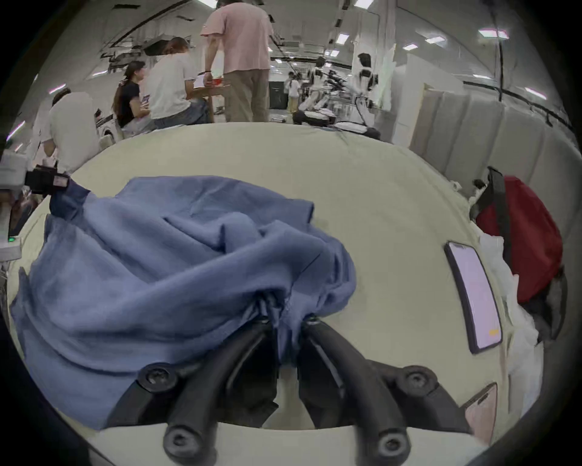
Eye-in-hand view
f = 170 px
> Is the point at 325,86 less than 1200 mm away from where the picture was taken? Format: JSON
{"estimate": false}
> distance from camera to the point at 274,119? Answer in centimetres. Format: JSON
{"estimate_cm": 353.9}
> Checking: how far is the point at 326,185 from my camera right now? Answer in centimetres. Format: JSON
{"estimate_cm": 27.1}
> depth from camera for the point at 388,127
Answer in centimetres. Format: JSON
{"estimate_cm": 223.8}
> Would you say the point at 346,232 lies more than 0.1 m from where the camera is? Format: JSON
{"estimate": true}
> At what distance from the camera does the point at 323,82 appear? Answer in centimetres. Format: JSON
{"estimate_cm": 227.1}
